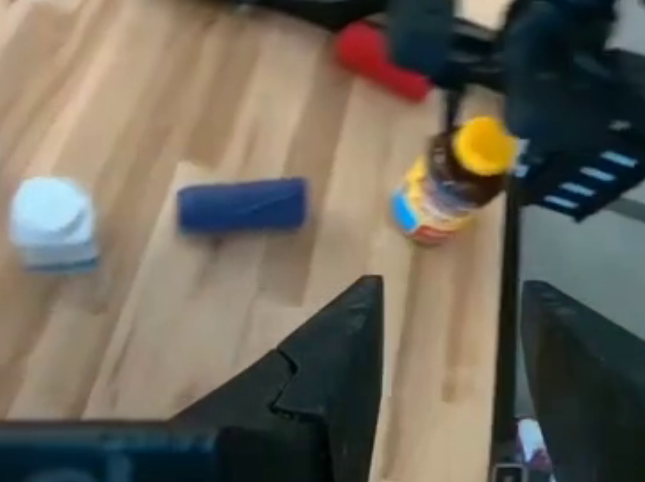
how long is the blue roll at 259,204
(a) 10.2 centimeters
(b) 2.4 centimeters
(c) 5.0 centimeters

a

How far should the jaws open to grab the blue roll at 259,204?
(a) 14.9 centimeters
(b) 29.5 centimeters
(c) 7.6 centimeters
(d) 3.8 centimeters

d

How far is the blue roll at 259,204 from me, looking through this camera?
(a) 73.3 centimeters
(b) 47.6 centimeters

b

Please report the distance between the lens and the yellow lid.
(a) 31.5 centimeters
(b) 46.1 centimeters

b

